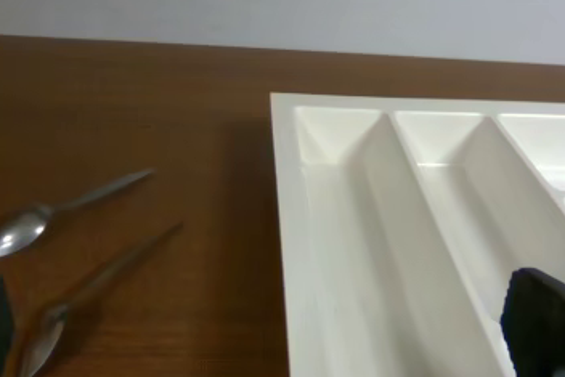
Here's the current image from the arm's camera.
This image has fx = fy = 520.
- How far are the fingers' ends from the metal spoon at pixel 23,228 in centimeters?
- Roughly 27.7 cm
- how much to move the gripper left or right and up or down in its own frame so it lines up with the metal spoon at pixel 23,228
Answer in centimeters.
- 15.0 cm left, 13.5 cm down
